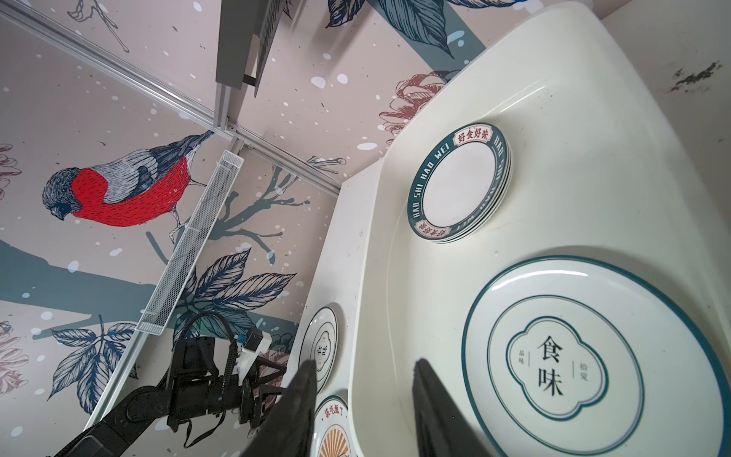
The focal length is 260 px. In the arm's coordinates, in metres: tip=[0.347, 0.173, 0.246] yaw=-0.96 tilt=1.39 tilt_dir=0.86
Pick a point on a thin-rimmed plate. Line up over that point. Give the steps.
Thin-rimmed plate: pixel (592, 370)
Where the gripper would land: (602, 434)
Error right in the image: about 0.014 m (measured parallel to the ground, though from here the point appears left of the landing spot)
Error up in the image: about 0.036 m
Image right, in the arm's axes = (cos(yaw), sin(yaw)) = (cos(-0.96), sin(-0.96)) = (0.574, -0.819)
Image up, in the arm's axes = (-sin(yaw), cos(yaw)) = (0.819, 0.574)
Move = error right * image right + error up * image up = 0.014 * (0.574, -0.819) + 0.036 * (0.819, 0.574) = (0.038, 0.009) m
New position = tip + move = (0.347, 0.173) + (0.038, 0.009) = (0.385, 0.182) m
Distance to move = sqrt(0.038^2 + 0.009^2) = 0.039 m
Lined up already (within 0.02 m)? 0.039 >= 0.02, so no
